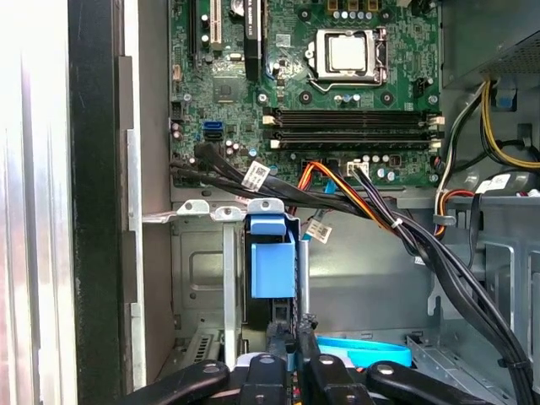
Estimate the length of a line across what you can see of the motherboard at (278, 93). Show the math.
Real span ≈ 24.5 cm
Edge pixels: (170, 93), (438, 93)
Span in pixels = 438 - 170 = 268 px
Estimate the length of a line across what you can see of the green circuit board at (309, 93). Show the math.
Real span ≈ 24.5 cm
Edge pixels: (170, 93), (438, 93)
Span in pixels = 438 - 170 = 268 px
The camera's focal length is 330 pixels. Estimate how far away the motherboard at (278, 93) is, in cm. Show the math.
Depth = focal length · real span / span in pixels = 330 · 24.5 / 268 = 30.2 cm
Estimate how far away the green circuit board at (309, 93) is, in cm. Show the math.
Depth = focal length · real span / span in pixels = 330 · 24.5 / 268 = 30.2 cm
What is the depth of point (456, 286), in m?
0.209
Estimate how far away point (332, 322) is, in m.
0.324
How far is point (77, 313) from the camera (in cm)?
13.8
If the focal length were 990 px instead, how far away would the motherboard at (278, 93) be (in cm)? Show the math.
Depth = focal length · real span / span in pixels = 990 · 24.5 / 268 = 90.5 cm
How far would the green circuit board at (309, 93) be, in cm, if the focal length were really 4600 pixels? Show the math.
Depth = focal length · real span / span in pixels = 4600 · 24.5 / 268 = 420.5 cm
